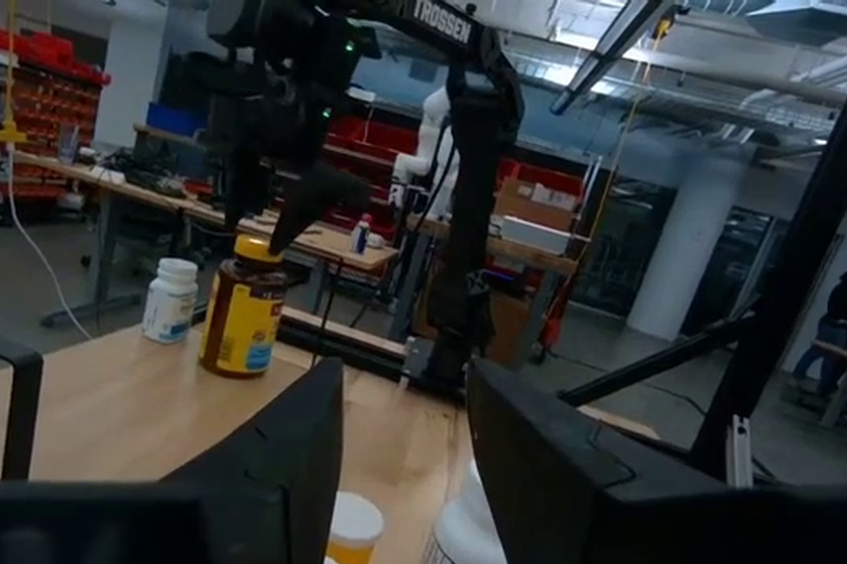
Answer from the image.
Measured point to point, the small white bottle @ <173, 288> and the yellow lid @ <252, 248> are 109 mm apart.
Measured along its longest side, the small white bottle @ <173, 288> is about 91 mm.
Side to side, the width of the small white bottle @ <173, 288> is about 50 mm.
